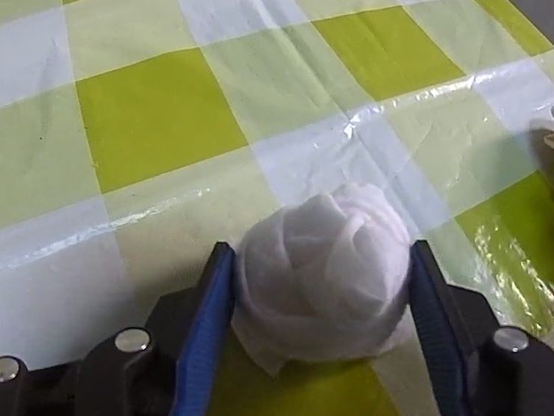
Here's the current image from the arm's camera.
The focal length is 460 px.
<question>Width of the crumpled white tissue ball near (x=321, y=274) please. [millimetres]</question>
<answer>Roughly 44 millimetres</answer>
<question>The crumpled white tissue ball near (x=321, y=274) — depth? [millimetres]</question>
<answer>Roughly 101 millimetres</answer>
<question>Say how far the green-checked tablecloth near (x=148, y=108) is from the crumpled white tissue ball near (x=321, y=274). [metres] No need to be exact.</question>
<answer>Roughly 0.10 metres</answer>
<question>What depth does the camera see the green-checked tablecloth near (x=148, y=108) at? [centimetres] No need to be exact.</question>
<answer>Roughly 17 centimetres</answer>
